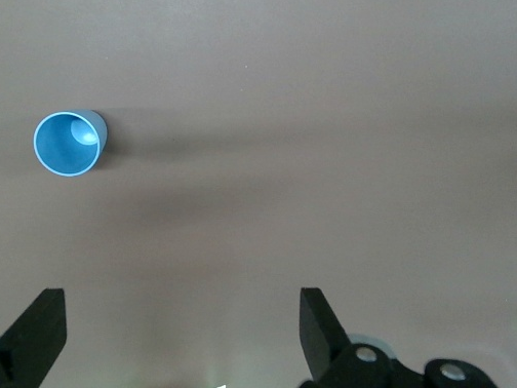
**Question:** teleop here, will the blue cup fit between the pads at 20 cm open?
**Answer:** Yep

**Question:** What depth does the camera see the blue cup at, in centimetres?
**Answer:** About 56.7 cm

